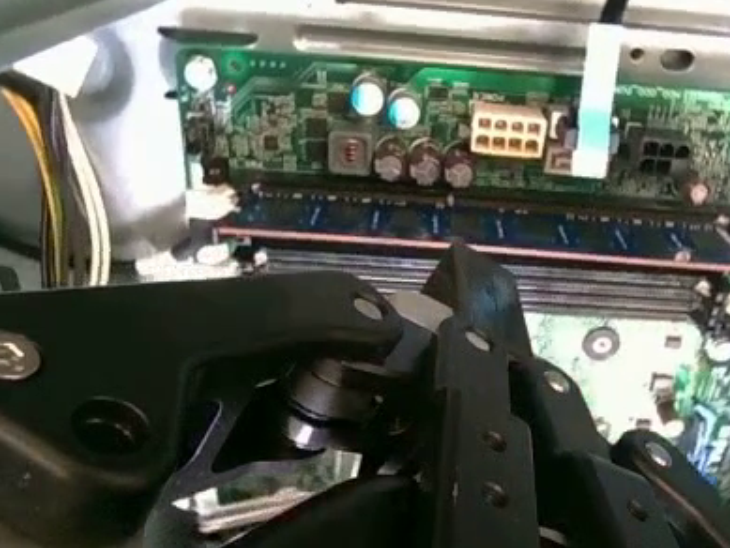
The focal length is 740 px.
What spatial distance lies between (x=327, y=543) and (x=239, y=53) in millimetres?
149

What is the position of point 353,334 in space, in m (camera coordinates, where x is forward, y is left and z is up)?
(0.104, 0.001, -0.009)

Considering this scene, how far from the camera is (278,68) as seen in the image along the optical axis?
7.70 inches

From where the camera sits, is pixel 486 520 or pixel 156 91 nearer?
pixel 486 520

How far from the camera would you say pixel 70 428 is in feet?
0.225

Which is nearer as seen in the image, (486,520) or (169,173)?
(486,520)

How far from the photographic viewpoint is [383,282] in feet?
0.705

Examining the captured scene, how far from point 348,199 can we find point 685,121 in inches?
3.65

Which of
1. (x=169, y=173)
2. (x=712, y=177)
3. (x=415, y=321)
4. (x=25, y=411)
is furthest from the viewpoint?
(x=169, y=173)

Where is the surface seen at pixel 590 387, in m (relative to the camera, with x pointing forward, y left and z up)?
(0.234, -0.073, -0.037)

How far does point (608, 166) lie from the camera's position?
0.199 m

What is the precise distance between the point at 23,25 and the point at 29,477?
0.079 meters

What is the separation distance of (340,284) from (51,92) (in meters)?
0.126

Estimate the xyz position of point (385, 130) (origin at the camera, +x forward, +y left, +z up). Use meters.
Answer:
(0.198, -0.006, 0.038)

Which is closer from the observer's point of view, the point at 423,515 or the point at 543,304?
the point at 423,515

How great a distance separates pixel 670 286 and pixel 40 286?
19.2cm

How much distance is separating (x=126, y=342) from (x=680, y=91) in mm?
163

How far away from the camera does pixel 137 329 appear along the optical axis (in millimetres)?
85

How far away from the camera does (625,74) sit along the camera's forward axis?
19.7cm

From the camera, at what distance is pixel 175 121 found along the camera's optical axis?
8.40 inches

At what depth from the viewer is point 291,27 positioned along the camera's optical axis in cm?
19.9

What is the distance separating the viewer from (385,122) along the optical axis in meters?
0.197

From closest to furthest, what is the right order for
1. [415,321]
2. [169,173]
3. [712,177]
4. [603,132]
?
[415,321], [603,132], [712,177], [169,173]
